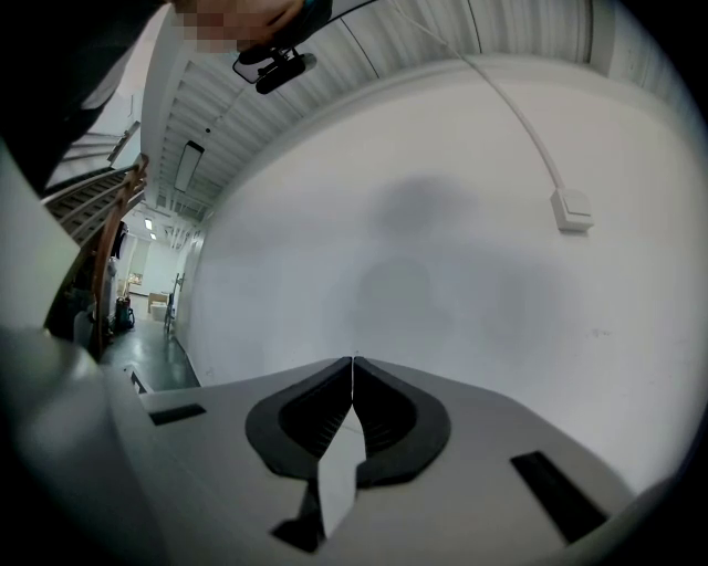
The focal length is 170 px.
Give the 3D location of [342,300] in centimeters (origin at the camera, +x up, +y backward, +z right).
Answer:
(-6.2, -47.9, -4.1)

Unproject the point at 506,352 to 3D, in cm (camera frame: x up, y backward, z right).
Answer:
(-14.8, -25.4, 30.0)

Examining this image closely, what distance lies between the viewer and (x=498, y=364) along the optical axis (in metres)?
0.257

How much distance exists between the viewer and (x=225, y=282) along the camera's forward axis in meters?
0.996

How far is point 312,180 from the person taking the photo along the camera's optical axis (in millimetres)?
693

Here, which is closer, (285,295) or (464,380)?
(464,380)

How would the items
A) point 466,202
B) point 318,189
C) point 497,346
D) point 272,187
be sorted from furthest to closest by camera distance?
1. point 272,187
2. point 318,189
3. point 466,202
4. point 497,346

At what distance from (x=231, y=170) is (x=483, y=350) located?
2.850 meters

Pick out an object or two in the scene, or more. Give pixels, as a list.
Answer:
- cable [526, 124]

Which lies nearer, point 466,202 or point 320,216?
point 466,202

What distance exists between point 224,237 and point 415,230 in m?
1.582

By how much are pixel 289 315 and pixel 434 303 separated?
486mm

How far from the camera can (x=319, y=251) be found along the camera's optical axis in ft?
1.864

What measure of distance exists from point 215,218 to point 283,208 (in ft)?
5.688

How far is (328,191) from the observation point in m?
0.615

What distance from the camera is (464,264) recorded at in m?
0.335

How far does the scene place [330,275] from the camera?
52.1cm

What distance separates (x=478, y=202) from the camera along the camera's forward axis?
33.7 cm
